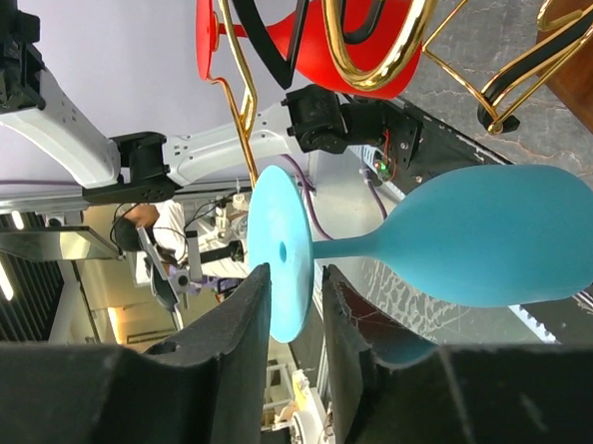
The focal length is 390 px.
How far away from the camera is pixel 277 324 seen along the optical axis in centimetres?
16.5

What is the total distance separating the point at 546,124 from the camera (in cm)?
33.6

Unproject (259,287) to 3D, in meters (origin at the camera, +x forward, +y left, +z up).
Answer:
(0.114, 0.011, -0.019)

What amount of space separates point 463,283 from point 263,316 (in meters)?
0.126

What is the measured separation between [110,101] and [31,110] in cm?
39.2

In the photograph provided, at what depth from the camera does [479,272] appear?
0.180 m

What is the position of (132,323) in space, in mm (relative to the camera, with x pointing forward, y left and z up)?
(4498, 1906, -1183)

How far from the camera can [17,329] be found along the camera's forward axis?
11.187 ft

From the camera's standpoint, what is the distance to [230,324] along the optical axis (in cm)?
8.8

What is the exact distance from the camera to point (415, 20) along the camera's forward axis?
0.245 ft

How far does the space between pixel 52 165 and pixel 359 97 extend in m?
0.624

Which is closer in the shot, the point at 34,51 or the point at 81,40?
the point at 34,51

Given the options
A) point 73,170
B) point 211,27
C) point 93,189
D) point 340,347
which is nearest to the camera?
point 340,347

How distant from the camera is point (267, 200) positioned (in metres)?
0.175

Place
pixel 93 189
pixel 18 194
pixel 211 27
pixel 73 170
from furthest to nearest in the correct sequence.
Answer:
pixel 18 194, pixel 93 189, pixel 73 170, pixel 211 27

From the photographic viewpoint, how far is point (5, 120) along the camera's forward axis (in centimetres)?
39.1

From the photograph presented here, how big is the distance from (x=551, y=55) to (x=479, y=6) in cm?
17.5

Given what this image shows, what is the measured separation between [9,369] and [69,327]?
189.40 inches

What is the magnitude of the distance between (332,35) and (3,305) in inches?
160.37

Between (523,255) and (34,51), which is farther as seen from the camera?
(34,51)

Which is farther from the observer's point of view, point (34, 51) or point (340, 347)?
point (34, 51)

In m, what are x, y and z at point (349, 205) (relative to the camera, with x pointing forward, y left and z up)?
(0.740, -0.101, 0.032)

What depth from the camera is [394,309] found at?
61.4 cm
